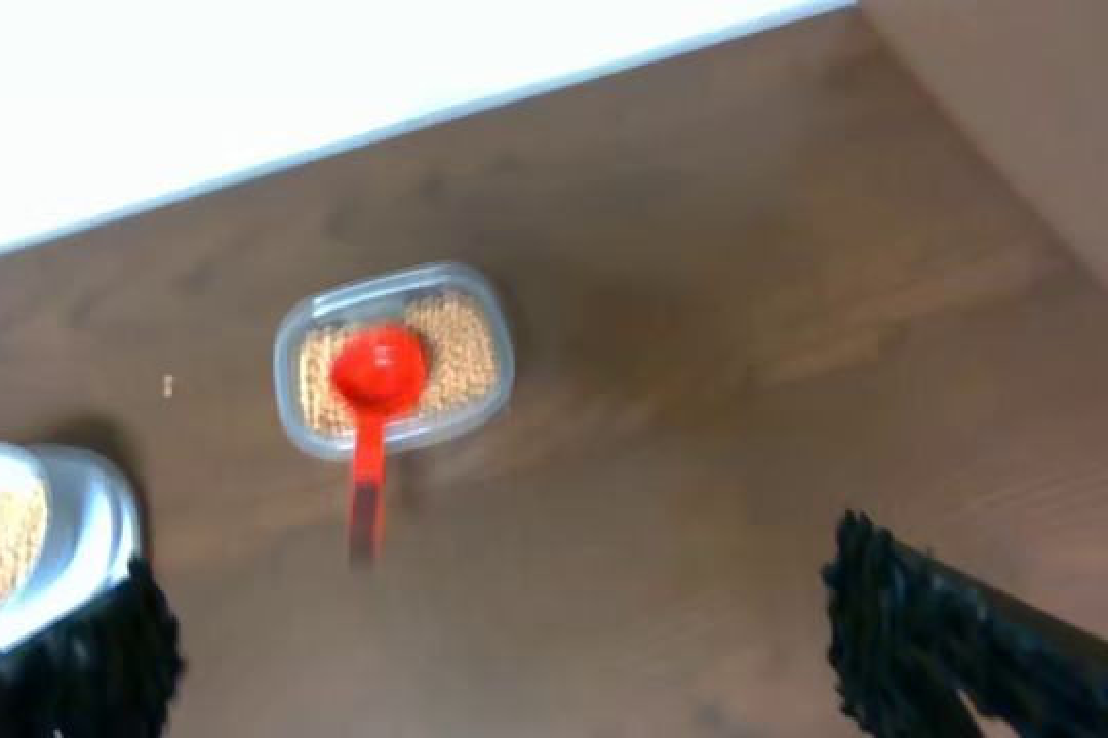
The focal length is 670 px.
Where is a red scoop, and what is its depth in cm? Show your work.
Location: (376, 372)
Opposite edges: (378, 326), (378, 548)
Size in pixels = 548 - 326 = 222 px
Real size: about 15.6 cm
Depth = focal length * real size / size in pixels = 670 * 15.6 / 222 = 47.1 cm
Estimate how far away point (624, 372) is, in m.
0.51
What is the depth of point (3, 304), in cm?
59.5
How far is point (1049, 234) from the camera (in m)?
0.53
